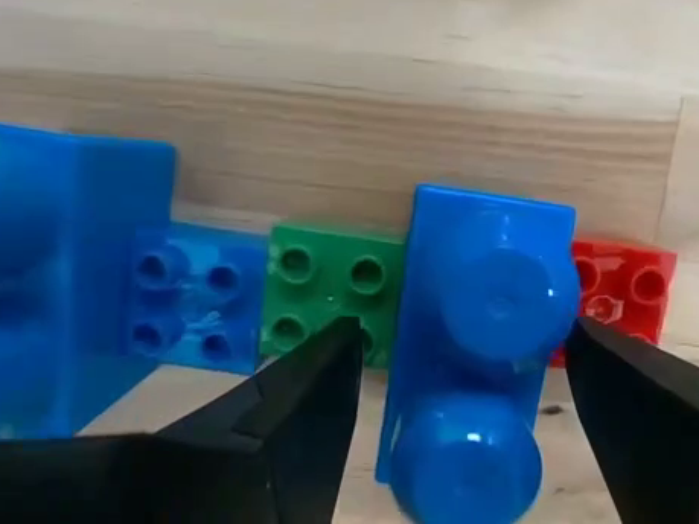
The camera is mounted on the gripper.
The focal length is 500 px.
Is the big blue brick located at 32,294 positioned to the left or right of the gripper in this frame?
left

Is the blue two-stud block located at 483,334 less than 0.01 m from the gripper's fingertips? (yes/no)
no

